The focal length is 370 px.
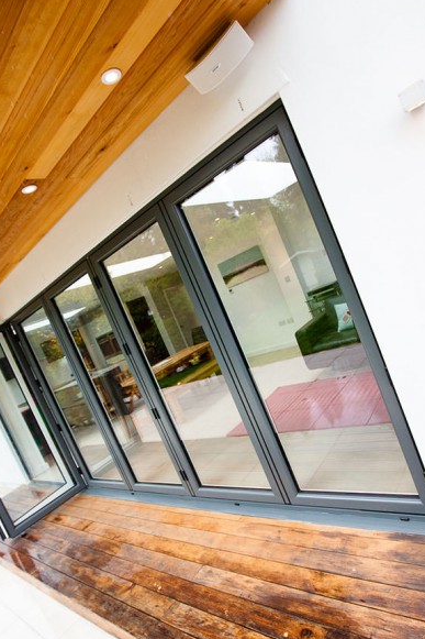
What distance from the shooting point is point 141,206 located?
8.42 ft

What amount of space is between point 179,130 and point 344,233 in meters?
1.18

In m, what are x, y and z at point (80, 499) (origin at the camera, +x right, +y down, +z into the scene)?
(-1.56, 2.14, 4.30)

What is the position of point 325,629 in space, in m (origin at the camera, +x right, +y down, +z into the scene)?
(0.51, 1.40, 1.61)

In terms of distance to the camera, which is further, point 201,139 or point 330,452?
point 330,452

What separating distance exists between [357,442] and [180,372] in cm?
140

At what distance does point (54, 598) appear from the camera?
2.72m

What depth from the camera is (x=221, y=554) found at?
2344 mm

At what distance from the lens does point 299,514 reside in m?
2.40

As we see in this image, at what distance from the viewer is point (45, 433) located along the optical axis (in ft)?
15.5

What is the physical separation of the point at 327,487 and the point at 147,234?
2.15 metres

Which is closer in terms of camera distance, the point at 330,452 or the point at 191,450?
the point at 330,452

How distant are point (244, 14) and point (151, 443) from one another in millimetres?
3355

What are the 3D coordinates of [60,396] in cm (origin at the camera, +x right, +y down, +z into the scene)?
(-187, 96, 453)

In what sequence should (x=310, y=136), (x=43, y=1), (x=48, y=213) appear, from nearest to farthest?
(x=43, y=1)
(x=310, y=136)
(x=48, y=213)

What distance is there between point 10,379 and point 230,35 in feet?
15.5

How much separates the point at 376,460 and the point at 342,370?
2.04 feet

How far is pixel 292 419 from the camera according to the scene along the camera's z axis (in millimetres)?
2536

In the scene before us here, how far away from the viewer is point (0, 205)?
249 cm

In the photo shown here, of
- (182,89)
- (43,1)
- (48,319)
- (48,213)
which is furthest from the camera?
(48,319)

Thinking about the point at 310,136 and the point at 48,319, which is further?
the point at 48,319

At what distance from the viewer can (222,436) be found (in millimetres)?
3110

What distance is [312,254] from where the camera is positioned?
2.00 m
